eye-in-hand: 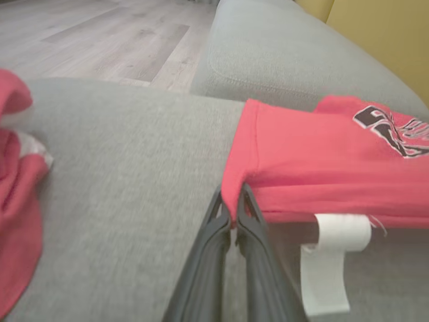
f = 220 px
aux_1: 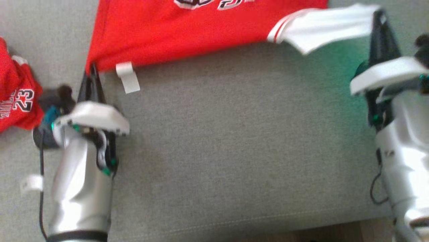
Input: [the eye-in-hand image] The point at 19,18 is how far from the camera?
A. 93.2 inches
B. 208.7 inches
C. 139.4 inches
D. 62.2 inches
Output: D
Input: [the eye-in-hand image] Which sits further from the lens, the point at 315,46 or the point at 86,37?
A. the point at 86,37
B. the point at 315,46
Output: A
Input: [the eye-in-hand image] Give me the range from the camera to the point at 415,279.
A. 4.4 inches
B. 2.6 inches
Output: A
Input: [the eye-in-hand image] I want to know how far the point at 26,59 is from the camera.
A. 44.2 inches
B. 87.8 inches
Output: A
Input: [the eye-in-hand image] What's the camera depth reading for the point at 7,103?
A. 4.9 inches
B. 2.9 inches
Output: A
